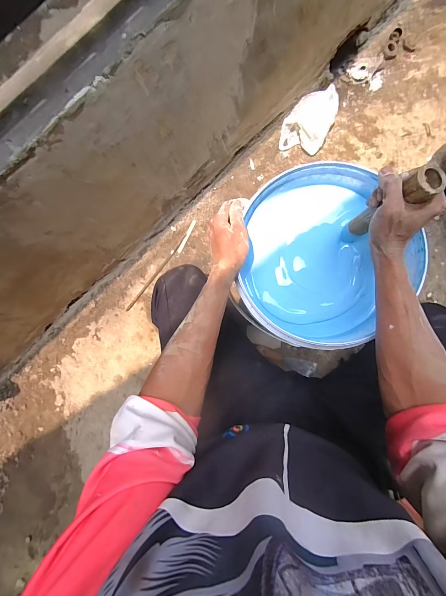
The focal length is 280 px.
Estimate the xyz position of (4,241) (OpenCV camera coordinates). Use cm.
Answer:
(-39.9, -10.2, 50.7)

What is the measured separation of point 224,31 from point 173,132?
19.2 centimetres

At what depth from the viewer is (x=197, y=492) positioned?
284 millimetres

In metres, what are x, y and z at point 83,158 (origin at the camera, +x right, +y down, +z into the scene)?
(-0.244, -0.243, 0.487)

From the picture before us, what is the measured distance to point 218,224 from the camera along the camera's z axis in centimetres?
44.6

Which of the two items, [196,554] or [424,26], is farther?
[424,26]

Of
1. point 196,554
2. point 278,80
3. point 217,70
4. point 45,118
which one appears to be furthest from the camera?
point 278,80

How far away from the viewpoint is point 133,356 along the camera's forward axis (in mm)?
826

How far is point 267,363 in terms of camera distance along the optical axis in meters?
0.578

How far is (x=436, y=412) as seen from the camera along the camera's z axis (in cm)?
30.7

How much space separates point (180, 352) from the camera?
0.369 meters

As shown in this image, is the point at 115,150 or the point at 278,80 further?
the point at 278,80

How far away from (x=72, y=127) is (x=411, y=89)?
982mm

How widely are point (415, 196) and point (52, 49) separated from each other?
21.89 inches

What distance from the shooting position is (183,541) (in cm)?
24.2

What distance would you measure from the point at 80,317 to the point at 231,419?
0.605 meters

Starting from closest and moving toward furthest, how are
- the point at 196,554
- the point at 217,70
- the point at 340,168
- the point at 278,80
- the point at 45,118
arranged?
the point at 196,554
the point at 45,118
the point at 340,168
the point at 217,70
the point at 278,80

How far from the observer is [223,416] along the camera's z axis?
1.600 ft

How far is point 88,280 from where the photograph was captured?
0.797 metres

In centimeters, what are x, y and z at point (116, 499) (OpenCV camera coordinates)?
(-9.5, 18.0, 24.9)

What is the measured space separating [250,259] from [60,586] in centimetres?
46.4

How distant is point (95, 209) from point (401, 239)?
58.3 centimetres

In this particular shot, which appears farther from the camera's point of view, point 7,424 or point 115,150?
point 7,424
